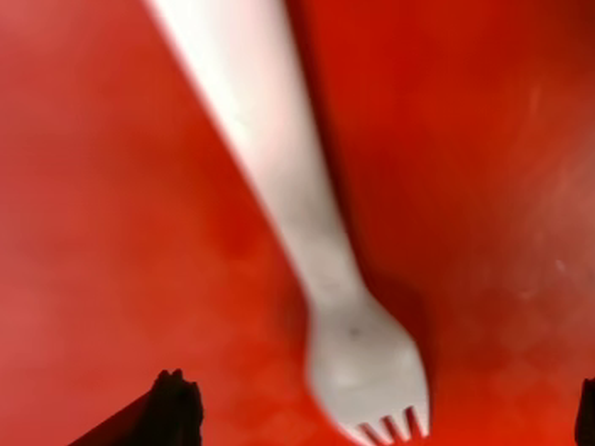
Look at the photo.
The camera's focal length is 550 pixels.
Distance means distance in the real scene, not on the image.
The Euclidean distance from pixel x=100, y=282 to pixel x=185, y=206 measures 26 mm.
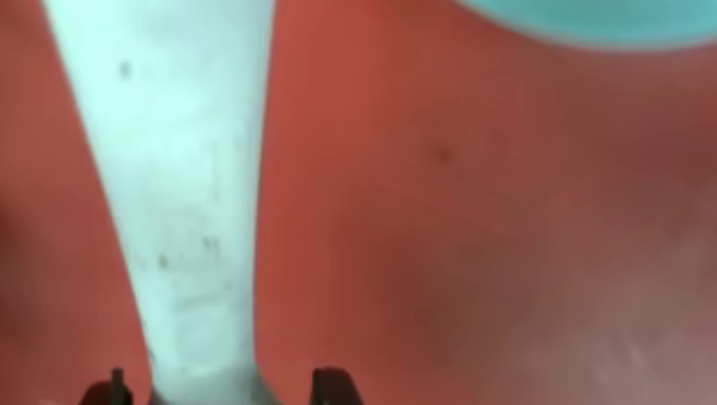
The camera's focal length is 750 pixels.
The Euclidean distance from pixel x=679, y=132 to pixel x=571, y=251 measures 45 mm.
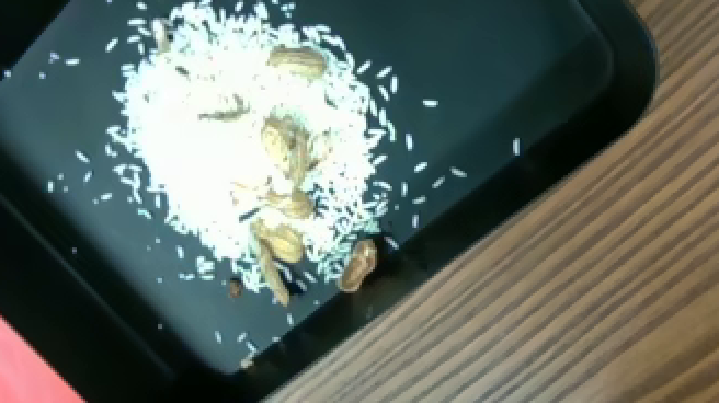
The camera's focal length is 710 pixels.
The Euclidean distance from pixel x=439, y=71 to pixel x=297, y=323 measures 130 mm.
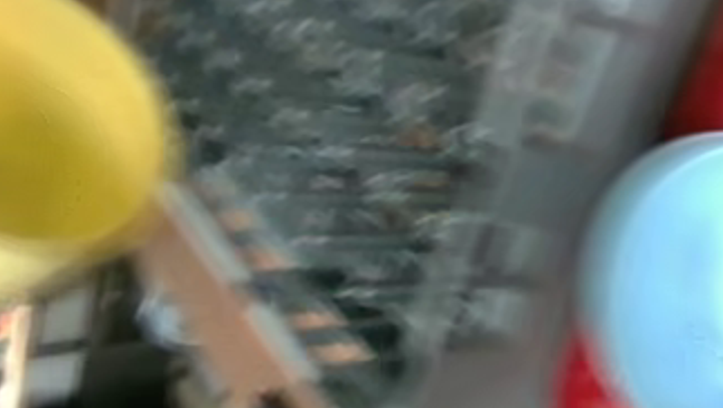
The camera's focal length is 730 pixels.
The Euclidean distance from pixel x=287, y=25 to pixel x=585, y=395 measures 318 mm.
